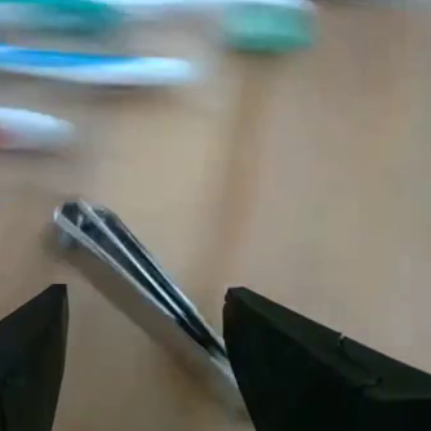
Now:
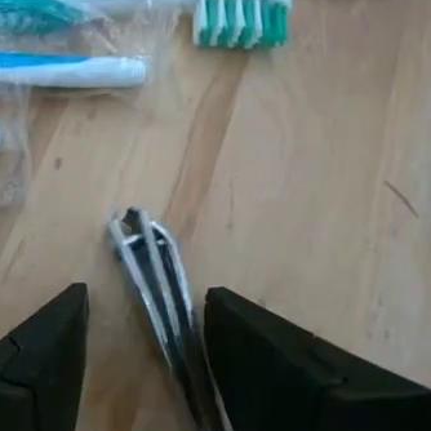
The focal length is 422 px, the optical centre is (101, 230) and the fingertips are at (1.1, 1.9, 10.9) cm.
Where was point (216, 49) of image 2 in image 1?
[250, 52]
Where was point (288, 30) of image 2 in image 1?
[307, 35]
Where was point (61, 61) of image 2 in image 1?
[118, 61]
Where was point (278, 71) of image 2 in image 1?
[302, 74]
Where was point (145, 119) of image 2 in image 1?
[191, 115]
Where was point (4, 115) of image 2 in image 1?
[65, 111]
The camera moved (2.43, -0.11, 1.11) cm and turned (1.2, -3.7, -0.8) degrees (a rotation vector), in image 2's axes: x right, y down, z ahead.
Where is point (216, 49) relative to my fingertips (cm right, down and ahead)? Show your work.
In image 1: (250, 52)
Lens distortion: small
Without the rotation = (250, 52) rotated by (-1.2, 3.7, 0.8) degrees = (282, 60)
Disparity in x = 282 − 216 = 66 px
Pixels from centre = 282 − 101 = 181 px
Depth = (focal length × move right − pixels from centre × move ahead) ÷ disparity = (422 × 2.43 − 181 × 1.11) ÷ 66 = (1025.46 − 200.91) ÷ 66 = 824.55 ÷ 66 = 12.5 cm
Right of the camera = (x − centre x) × depth ÷ focal length = (216 − 101) × 12.5 ÷ 422 = 3.4 cm
Down from the camera = (y − centre y) × depth ÷ focal length = (49 − 230) × 12.5 ÷ 422 = -5.4 cm
From the fingertips = (right, down, depth) − fingertips = (3.4, -5.4, 12.5) − (1.1, 1.9, 10.9) = (2.3, -7.3, 1.6) cm
Would closing now pinch that exact spot? no
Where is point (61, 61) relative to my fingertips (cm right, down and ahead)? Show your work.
In image 1: (118, 61)
Lens distortion: small
Without the rotation = (118, 61) rotated by (-1.2, 3.7, 0.8) degrees = (147, 71)
Disparity in x = 147 − 61 = 86 px
Pixels from centre = 147 − 101 = 46 px
Depth = (focal length × move right − pixels from centre × move ahead) ÷ disparity = (422 × 2.43 − 46 × 1.11) ÷ 86 = (1025.46 − 51.06) ÷ 86 = 974.4 ÷ 86 = 11.3 cm
Right of the camera = (x − centre x) × depth ÷ focal length = (61 − 101) × 11.3 ÷ 422 = -1.1 cm
Down from the camera = (y − centre y) × depth ÷ focal length = (61 − 230) × 11.3 ÷ 422 = -4.5 cm
From the fingertips = (right, down, depth) − fingertips = (-1.1, -4.5, 11.3) − (1.1, 1.9, 10.9) = (-2.2, -6.4, 0.4) cm
Would closing now pinch that exact spot? no
